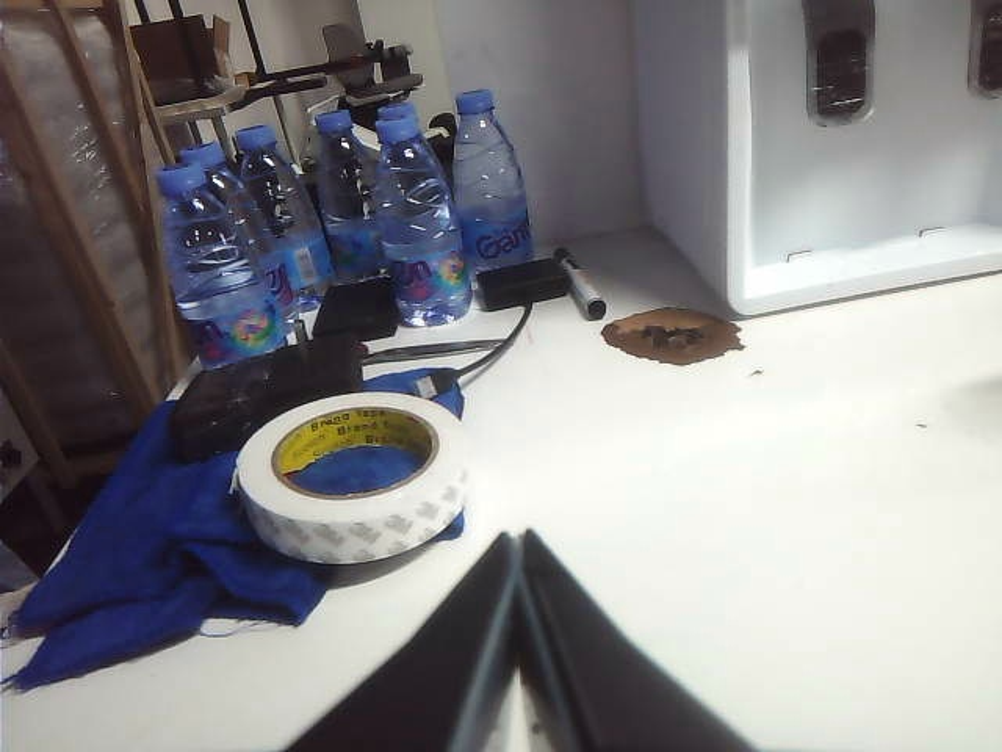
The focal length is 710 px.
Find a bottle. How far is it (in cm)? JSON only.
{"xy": [224, 298], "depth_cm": 53.9}
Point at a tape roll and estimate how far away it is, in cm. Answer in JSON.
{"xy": [329, 528], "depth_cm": 33.1}
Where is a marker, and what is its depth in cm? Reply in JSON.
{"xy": [586, 296], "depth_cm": 57.9}
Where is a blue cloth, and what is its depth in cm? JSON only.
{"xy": [165, 555], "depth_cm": 37.3}
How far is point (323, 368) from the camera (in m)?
0.456
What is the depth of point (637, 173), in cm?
73.2
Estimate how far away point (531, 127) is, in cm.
70.7
